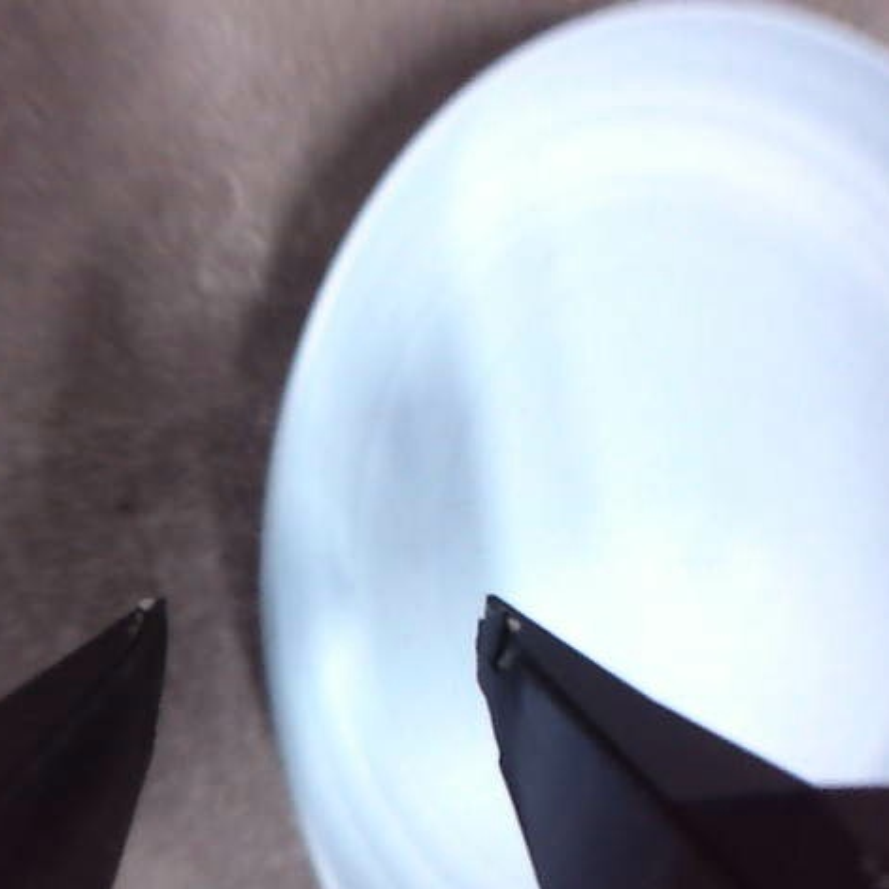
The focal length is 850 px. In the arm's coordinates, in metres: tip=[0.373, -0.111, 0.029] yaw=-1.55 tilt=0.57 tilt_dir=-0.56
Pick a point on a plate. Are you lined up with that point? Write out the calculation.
Plate: pixel (610, 435)
Going straight down, the gripper lands at: (306, 623)
Gap right in the image ≈ 0.064 m
Gap up in the image ≈ 0.035 m
Image right, in the arm's axes = (cos(yaw), sin(yaw)) = (cos(-1.55), sin(-1.55)) = (0.021, -1.000)
Image up, in the arm's axes = (-sin(yaw), cos(yaw)) = (1.000, 0.021)
Move = gap right · image right + gap up · image up = 0.064 · (0.021, -1.000) + 0.035 · (1.000, 0.021) = (0.036, -0.063) m
New position = tip + move = (0.373, -0.111) + (0.036, -0.063) = (0.409, -0.174) m
Distance to move = √(0.036² + (-0.063)²) = 0.073 m
Lined up (within 0.02 m)? 0.073 ≥ 0.02, so no
